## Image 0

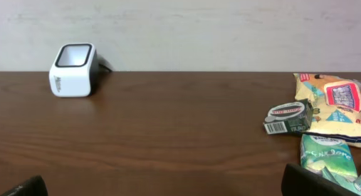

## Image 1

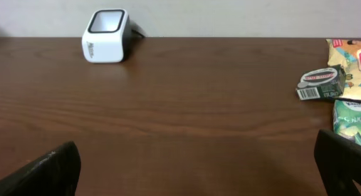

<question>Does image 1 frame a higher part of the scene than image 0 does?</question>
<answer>no</answer>
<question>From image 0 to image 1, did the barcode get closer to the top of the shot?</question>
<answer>yes</answer>
